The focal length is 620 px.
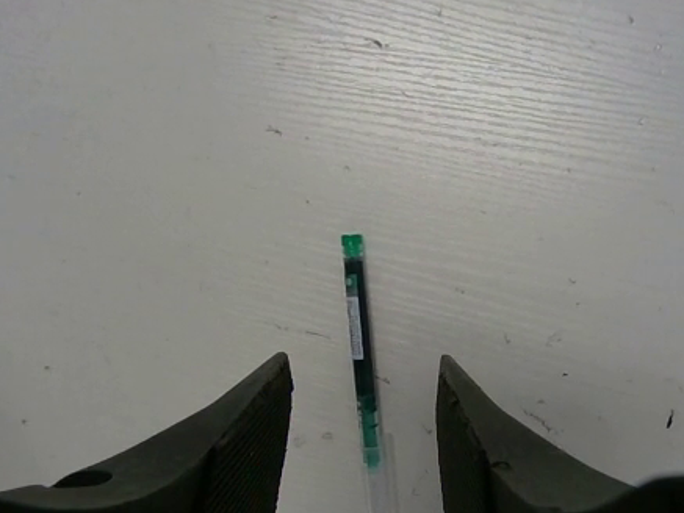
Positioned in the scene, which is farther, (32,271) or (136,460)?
(32,271)

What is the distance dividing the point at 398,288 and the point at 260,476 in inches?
7.19

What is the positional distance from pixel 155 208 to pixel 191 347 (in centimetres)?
7.2

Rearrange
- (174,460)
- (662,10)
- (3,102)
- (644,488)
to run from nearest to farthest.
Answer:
(644,488)
(174,460)
(662,10)
(3,102)

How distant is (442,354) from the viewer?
28.5 centimetres

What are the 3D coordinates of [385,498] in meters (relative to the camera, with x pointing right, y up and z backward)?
(0.022, -0.120, -0.296)

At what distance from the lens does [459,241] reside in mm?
279

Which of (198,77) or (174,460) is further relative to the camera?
(198,77)

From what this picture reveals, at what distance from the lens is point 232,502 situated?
91 millimetres

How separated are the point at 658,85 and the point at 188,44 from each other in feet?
0.702

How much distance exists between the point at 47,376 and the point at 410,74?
245 millimetres

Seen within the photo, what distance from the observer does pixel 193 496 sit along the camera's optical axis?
74mm

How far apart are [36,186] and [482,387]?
247 millimetres

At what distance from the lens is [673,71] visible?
254mm

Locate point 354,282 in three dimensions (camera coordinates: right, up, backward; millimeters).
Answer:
(6, -12, -284)

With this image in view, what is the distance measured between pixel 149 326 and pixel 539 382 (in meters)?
0.196

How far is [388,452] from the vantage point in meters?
0.294

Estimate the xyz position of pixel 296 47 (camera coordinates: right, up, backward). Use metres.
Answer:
(-0.020, 0.096, -0.291)

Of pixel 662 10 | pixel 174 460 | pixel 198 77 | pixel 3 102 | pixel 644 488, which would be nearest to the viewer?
pixel 644 488

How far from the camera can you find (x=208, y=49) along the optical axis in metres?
0.301

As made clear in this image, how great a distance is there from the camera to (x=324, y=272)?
29.5 centimetres

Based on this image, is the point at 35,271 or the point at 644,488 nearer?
the point at 644,488

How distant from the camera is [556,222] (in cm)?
26.9
